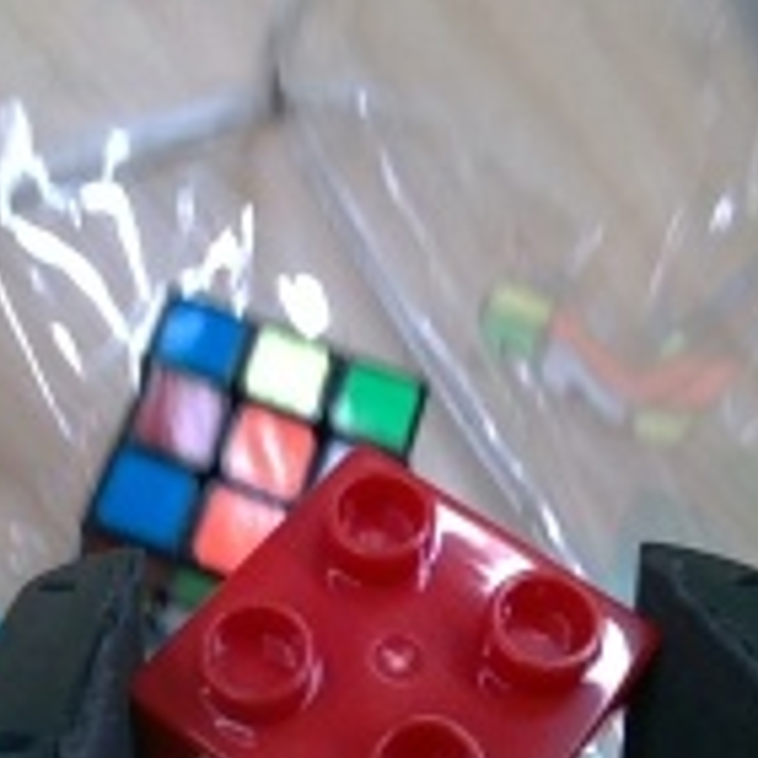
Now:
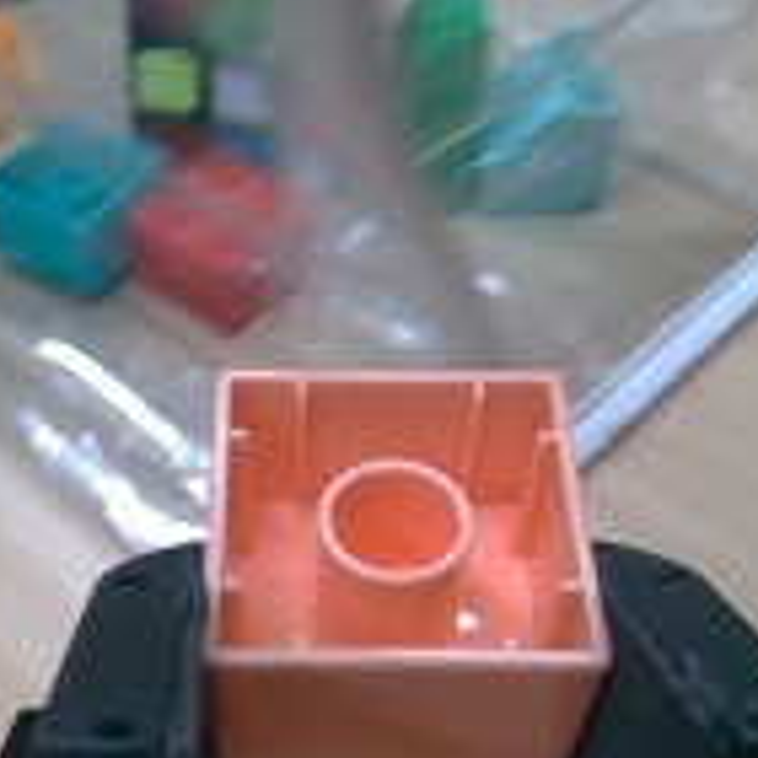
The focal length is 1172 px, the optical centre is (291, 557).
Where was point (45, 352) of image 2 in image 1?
out of view
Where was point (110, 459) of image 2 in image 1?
out of view
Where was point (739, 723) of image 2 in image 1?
on the gripper
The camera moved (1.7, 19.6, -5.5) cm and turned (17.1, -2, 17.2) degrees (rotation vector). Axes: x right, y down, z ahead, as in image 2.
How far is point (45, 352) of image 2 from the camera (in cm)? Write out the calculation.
Same point in image 1: out of view, so can't triangulate
Estimated depth ≈ 25.8 cm
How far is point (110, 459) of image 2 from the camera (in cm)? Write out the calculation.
Same point in image 1: out of view, so can't triangulate
Estimated depth ≈ 23.8 cm
